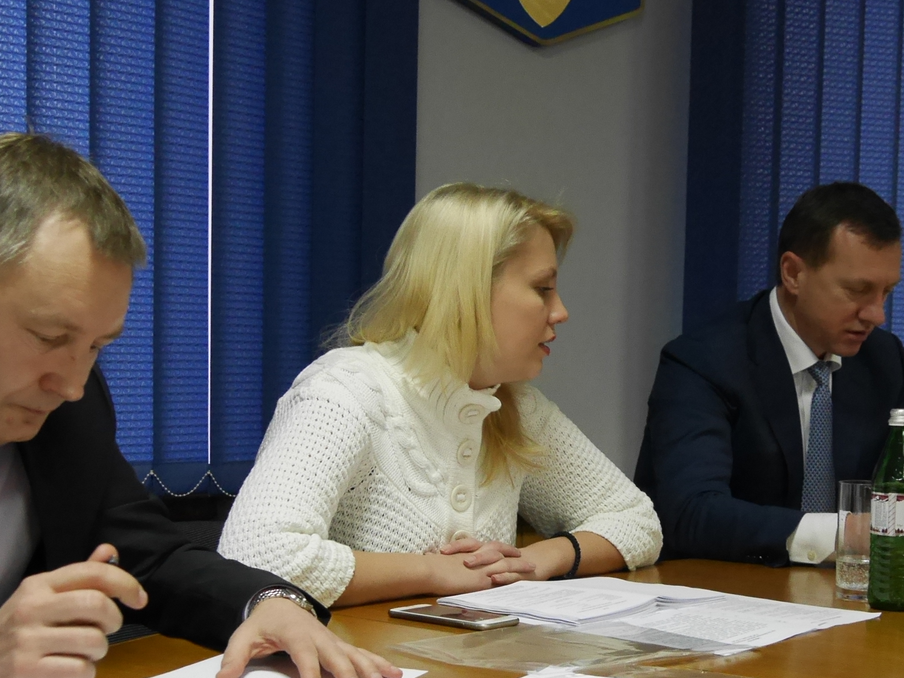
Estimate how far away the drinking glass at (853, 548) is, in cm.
191.7
